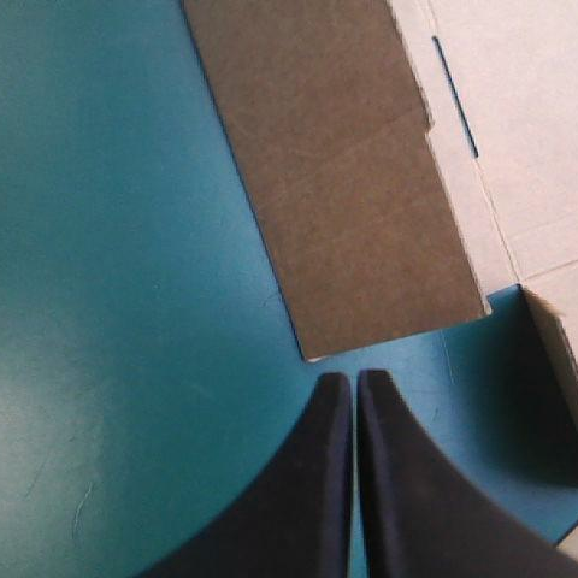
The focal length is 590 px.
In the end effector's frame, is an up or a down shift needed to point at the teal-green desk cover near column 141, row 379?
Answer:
down
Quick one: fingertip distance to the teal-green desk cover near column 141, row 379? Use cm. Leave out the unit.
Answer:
15.6
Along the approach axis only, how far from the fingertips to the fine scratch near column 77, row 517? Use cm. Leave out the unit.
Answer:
8.7
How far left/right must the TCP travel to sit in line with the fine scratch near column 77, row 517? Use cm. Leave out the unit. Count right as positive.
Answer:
-10.9
